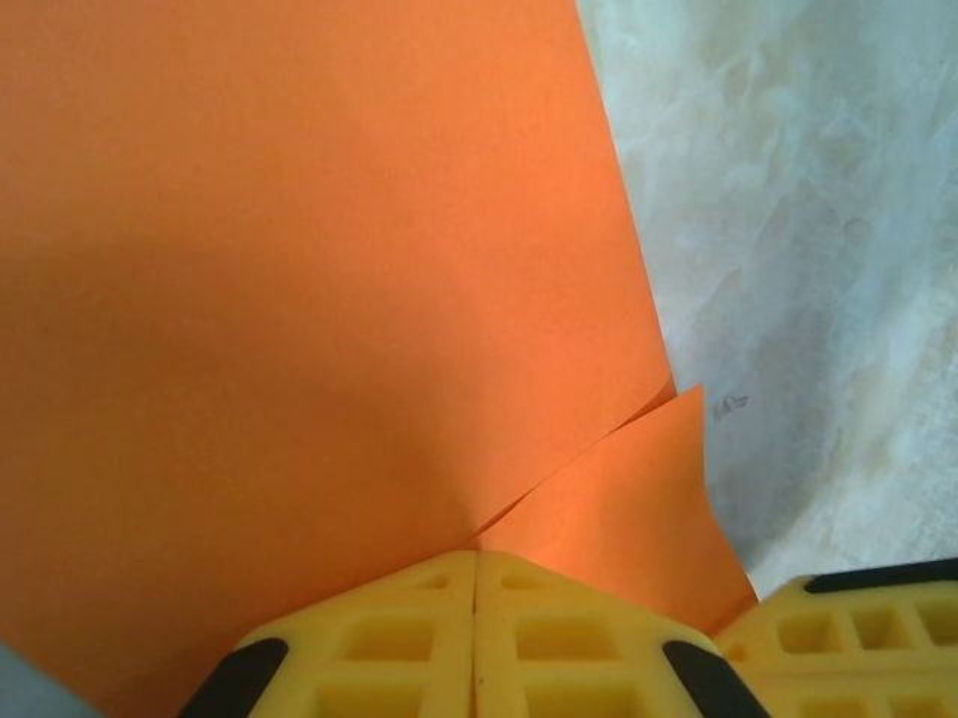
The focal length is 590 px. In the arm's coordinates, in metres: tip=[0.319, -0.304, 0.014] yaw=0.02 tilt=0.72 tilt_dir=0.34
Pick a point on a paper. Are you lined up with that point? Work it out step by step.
Paper: at (301, 299)
Spot straight below the gripper: (474, 578)
Error right in the image ≈ -0.026 m
Error up in the image ≈ 0.047 m
Image right, in the arm's axes = (cos(yaw), sin(yaw)) = (cos(0.02), sin(0.02)) = (1.000, 0.020)
Image up, in the arm's axes = (-sin(yaw), cos(yaw)) = (-0.020, 1.000)
Move = error right × image right + error up × image up = -0.026 × (1.000, 0.020) + 0.047 × (-0.020, 1.000) = (-0.027, 0.046) m
Target = tip + move = (0.319, -0.304) + (-0.027, 0.046) = (0.292, -0.258) m
Distance to move = √((-0.027)² + 0.046²) = 0.053 m
Lined up (within 0.02 m)? 0.053 ≥ 0.02, so no
